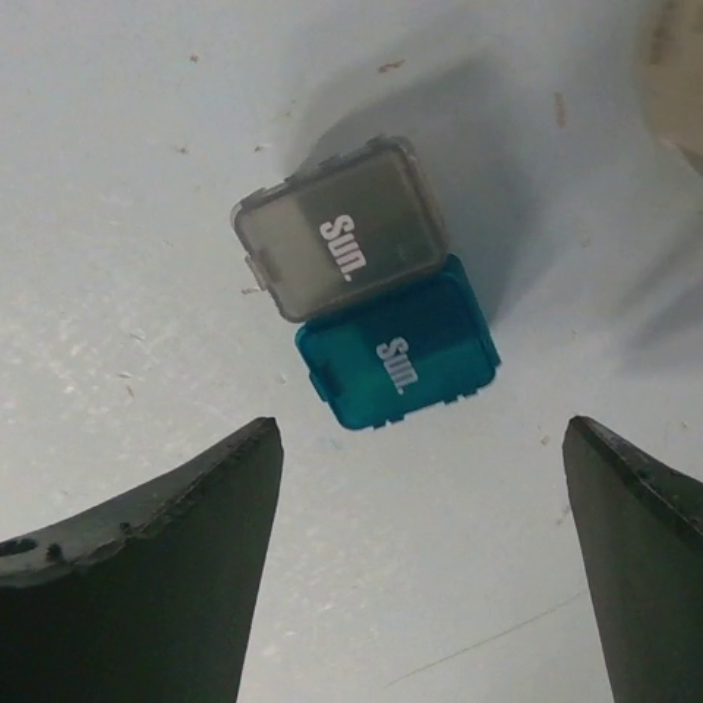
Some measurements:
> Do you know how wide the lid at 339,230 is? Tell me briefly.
The breadth of the lid at 339,230 is about 28 millimetres.
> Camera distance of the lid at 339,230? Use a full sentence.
From the look of it, the lid at 339,230 is 127 millimetres from the camera.
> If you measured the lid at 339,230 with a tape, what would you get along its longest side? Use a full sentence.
The overall length of the lid at 339,230 works out to 40 millimetres.
